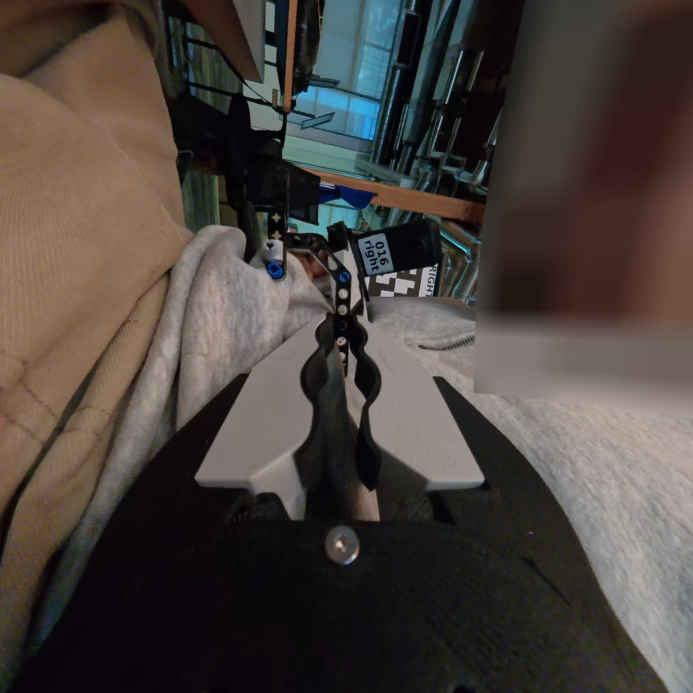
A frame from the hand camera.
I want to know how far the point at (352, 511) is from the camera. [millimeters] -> It's roughly 106 mm from the lens.
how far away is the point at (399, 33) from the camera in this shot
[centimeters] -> The point at (399, 33) sits about 490.9 cm away.
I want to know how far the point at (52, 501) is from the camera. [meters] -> 0.067 m from the camera.
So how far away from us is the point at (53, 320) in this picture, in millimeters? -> The camera is 64 mm from the point at (53, 320).
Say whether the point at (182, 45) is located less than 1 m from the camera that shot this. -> No.
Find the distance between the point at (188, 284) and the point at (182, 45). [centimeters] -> approx 323.5 cm
